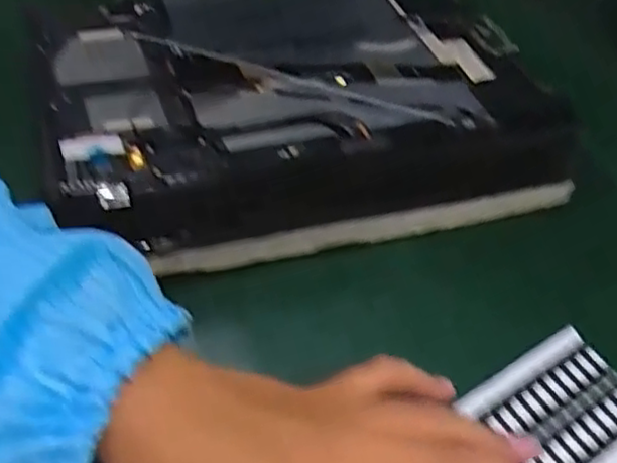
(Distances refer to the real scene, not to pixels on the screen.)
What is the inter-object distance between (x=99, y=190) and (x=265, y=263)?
87 mm

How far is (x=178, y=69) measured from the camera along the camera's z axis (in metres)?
0.324

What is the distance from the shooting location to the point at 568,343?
1.021ft

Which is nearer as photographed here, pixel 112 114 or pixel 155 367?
pixel 155 367

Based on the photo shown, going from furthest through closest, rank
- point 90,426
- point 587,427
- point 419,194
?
point 419,194 > point 587,427 > point 90,426

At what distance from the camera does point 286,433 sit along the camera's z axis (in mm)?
228

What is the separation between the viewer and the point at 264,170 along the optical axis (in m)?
0.292

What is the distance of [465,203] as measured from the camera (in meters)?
0.349

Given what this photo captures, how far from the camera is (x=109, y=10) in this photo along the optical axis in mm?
357

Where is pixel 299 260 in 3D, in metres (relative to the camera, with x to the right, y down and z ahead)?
(-0.004, 0.014, 0.329)

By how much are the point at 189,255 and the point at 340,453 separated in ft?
0.382

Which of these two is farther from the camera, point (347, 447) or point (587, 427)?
point (587, 427)

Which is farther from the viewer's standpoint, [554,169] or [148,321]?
[554,169]

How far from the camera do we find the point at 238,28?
35.0cm

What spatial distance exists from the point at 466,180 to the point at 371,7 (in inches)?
4.22

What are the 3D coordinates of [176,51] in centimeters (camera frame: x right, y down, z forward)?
(-6.4, -8.7, 33.9)

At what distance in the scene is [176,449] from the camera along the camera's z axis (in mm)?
218

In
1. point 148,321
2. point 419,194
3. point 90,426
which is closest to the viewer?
point 90,426

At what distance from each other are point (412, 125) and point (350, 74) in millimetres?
48

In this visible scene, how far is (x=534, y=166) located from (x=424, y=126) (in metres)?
0.069

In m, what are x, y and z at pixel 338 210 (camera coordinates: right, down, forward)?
(0.014, -0.010, 0.320)

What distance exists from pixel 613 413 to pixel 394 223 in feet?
0.411

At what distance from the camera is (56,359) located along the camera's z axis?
22.5 cm
